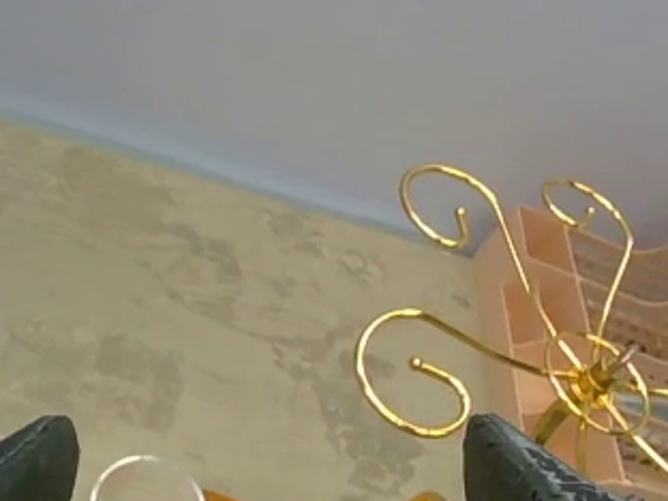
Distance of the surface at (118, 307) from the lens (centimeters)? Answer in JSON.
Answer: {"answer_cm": 69}
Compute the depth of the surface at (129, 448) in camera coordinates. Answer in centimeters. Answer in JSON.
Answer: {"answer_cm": 61}
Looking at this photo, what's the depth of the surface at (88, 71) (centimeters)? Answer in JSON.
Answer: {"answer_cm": 79}
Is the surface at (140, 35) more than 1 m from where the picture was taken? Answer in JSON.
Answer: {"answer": false}
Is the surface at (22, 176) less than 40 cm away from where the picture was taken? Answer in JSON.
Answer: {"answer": false}
